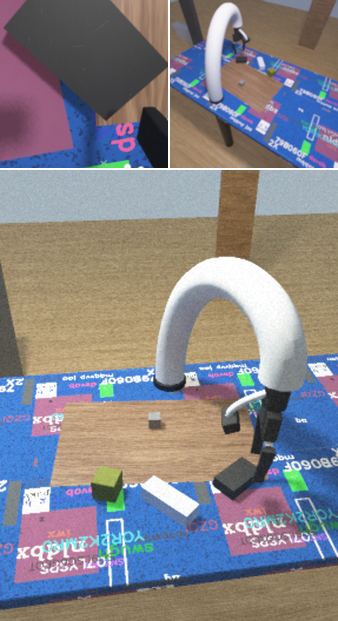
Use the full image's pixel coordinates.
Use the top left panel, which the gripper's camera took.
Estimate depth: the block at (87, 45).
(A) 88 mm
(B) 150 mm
(B)
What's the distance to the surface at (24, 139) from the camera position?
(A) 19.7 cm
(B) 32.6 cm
(A)
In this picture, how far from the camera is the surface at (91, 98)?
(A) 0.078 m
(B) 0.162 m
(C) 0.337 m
(B)
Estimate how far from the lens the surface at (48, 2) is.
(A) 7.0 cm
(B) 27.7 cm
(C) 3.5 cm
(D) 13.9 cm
(D)
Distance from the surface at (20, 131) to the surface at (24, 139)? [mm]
8 mm
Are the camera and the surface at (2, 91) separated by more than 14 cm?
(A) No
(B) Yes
(B)
